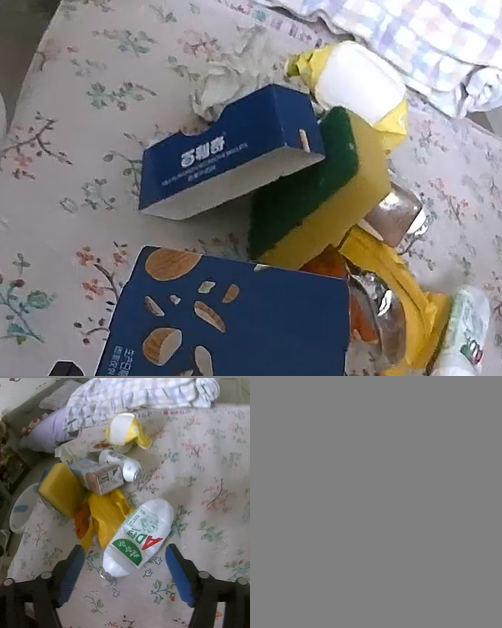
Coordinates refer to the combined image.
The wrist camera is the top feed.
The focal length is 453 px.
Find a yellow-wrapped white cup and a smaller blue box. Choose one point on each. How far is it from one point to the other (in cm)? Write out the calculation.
Yellow-wrapped white cup: pixel (361, 84), depth ≈ 35.1 cm
Smaller blue box: pixel (229, 153), depth ≈ 22.1 cm
Offset in the image plane ≈ 15.7 cm
Depth offset = 35.1 − 22.1 = 13.0 cm
Distance = √(offset in the image plane² + depth offset²) = √(15.7² + 13.0²) = 20.4 cm
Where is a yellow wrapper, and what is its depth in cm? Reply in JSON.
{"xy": [405, 292], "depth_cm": 25.8}
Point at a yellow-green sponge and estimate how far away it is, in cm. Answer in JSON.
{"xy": [317, 194], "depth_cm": 21.5}
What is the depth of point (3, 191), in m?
0.21
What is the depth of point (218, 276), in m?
0.11
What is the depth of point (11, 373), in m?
0.17
